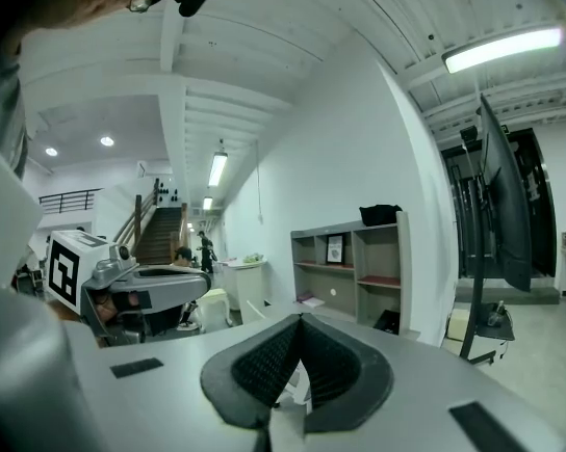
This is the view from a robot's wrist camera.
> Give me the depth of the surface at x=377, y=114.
738 millimetres
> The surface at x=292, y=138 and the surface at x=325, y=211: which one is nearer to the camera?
the surface at x=325, y=211
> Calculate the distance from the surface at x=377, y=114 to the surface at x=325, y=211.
732 millimetres
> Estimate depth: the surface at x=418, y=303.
548 millimetres
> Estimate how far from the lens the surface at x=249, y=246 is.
2687 millimetres
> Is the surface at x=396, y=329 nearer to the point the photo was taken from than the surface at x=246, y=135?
yes
